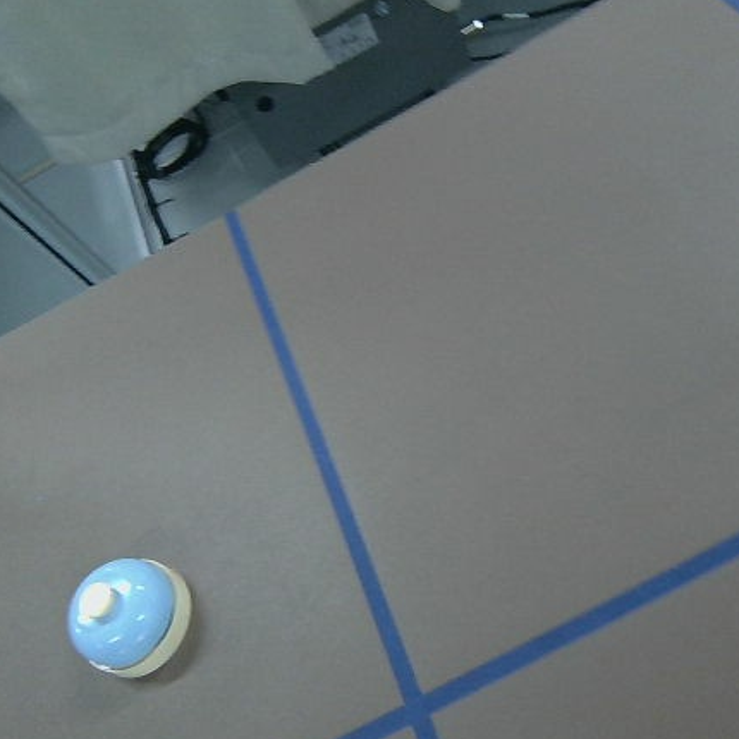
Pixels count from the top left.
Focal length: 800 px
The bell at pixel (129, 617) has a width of 6.4 centimetres.
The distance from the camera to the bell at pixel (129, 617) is 42.3 centimetres.
